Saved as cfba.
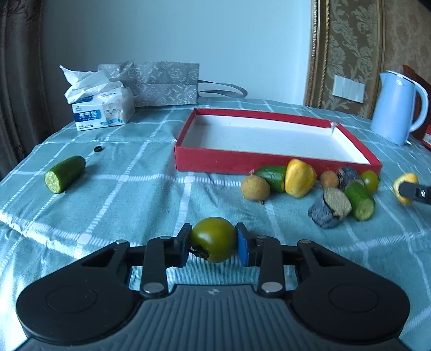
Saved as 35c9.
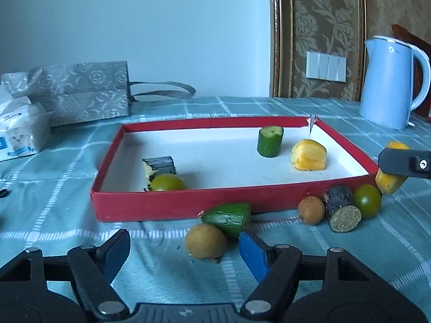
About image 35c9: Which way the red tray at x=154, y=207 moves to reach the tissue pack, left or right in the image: left.
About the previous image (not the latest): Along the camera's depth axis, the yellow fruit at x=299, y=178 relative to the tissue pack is closer.
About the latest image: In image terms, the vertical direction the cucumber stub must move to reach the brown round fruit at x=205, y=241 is down.
